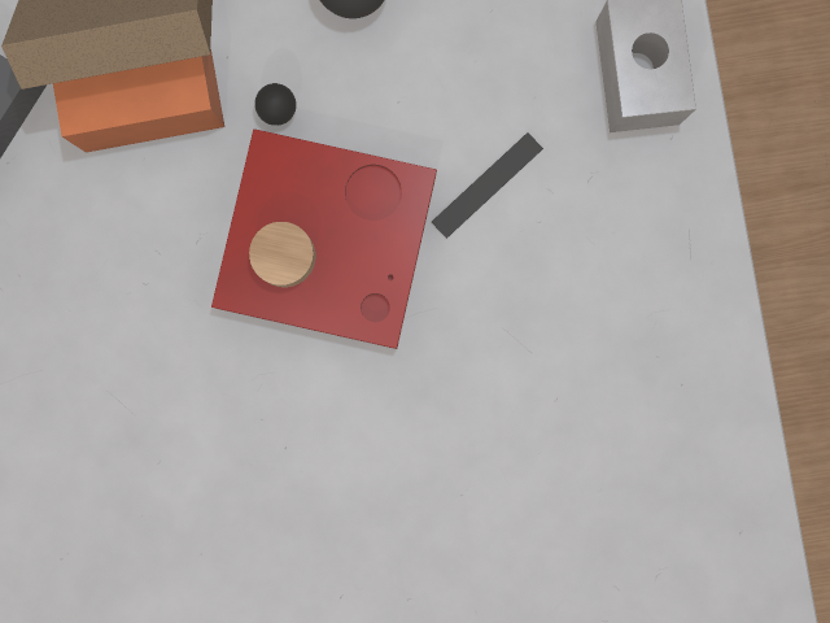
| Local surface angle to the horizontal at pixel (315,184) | 0 degrees |
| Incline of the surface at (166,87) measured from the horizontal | 0 degrees |
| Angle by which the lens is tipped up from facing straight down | 3 degrees |
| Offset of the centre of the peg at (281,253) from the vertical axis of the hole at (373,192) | 9.2 centimeters |
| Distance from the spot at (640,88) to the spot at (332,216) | 27.6 centimeters |
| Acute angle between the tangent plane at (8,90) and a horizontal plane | 1 degree |
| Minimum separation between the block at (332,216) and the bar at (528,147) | 0.5 centimeters |
